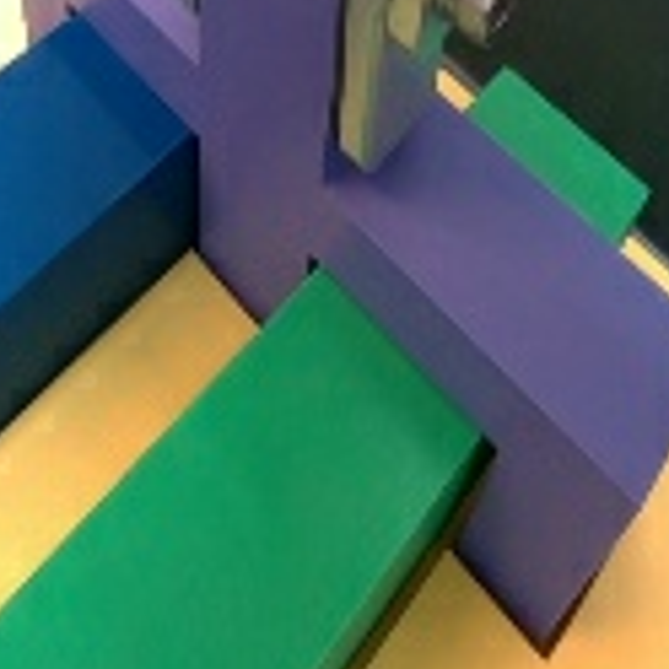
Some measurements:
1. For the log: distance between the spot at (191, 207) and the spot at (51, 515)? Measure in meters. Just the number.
0.056
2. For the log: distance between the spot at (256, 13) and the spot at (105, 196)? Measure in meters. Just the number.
0.042
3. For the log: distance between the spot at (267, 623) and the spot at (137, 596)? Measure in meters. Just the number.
0.020
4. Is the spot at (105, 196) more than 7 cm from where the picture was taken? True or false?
true
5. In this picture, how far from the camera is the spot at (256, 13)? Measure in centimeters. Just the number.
13.5
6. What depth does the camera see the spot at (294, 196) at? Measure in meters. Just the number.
0.153
